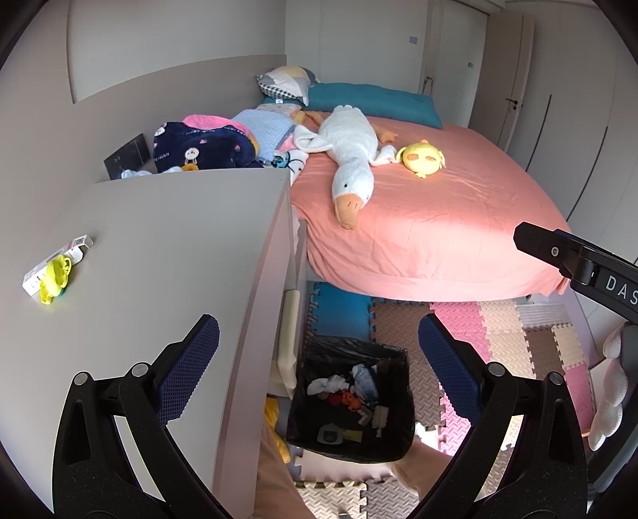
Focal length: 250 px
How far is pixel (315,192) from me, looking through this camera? From the lens, pixel (315,192) is about 817 millimeters away.
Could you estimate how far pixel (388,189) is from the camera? In this image, the depth of pixel (388,189) is roughly 876 millimeters.
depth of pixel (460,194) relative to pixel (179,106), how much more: Pixel (460,194) is more remote from the camera than pixel (179,106) by 246 millimeters.
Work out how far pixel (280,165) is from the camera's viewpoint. By my estimate, pixel (280,165) is 833 millimeters from the camera.
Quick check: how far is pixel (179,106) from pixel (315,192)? The actual distance between pixel (179,106) and pixel (315,192) is close to 611 millimeters.
